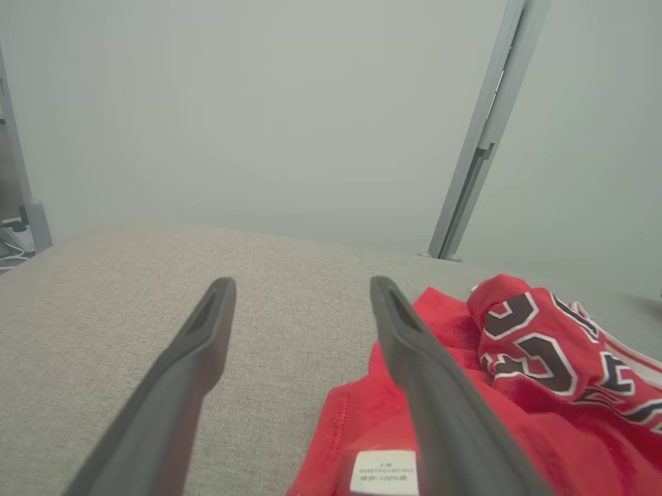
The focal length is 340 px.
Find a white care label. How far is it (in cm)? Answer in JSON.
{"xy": [383, 472], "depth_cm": 14.2}
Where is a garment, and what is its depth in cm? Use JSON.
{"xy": [623, 429], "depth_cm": 19.4}
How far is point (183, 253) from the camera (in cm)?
40.1
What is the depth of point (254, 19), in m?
0.615
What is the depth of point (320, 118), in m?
0.689
